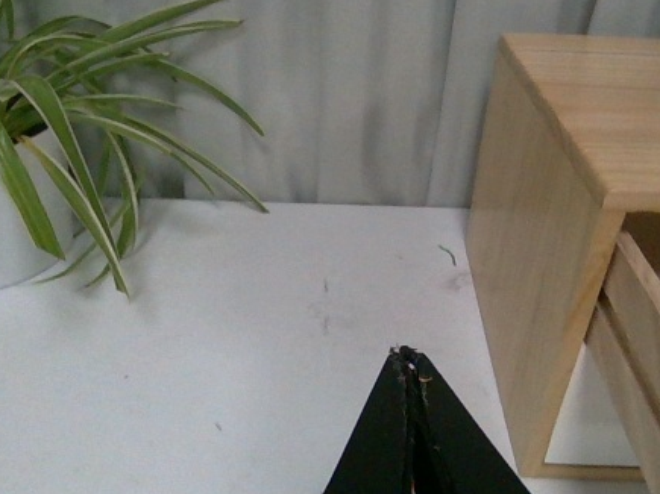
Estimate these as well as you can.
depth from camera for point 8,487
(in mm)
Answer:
370 millimeters
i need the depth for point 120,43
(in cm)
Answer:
51.9 centimeters
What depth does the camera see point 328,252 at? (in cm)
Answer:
58.1 centimeters
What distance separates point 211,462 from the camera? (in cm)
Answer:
38.7 centimeters
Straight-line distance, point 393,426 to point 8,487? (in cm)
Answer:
37.4 centimeters
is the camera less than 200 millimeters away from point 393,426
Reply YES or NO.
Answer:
YES
